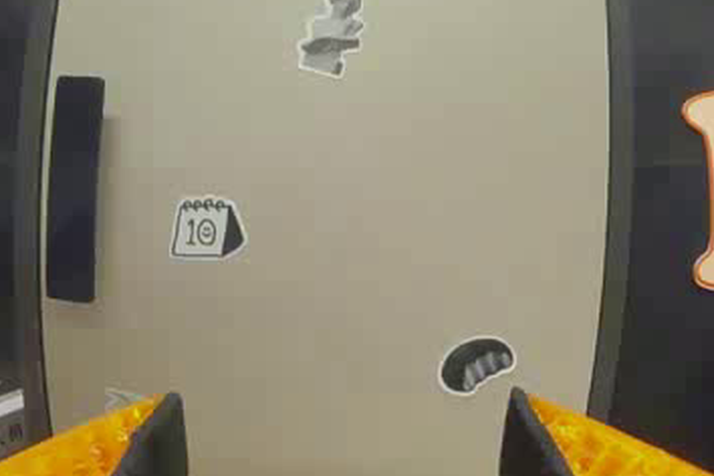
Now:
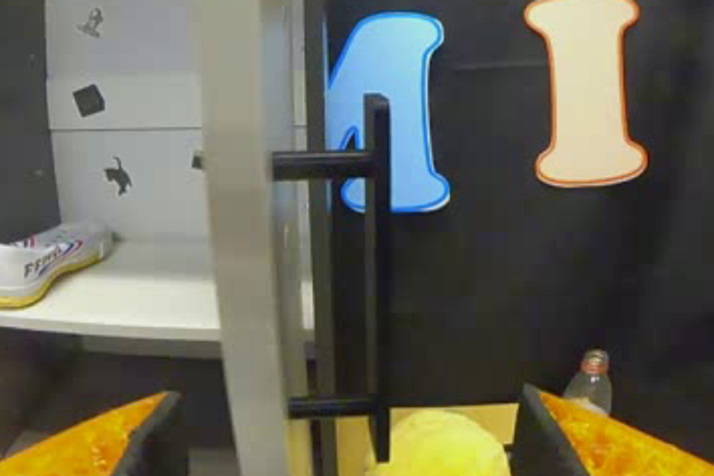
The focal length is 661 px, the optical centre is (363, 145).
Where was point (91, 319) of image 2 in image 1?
hidden
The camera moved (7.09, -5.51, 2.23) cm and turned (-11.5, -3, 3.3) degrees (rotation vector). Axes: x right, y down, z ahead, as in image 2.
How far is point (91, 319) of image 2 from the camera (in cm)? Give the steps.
In image 1: hidden, so can't triangulate
Estimated depth ~ 57.7 cm
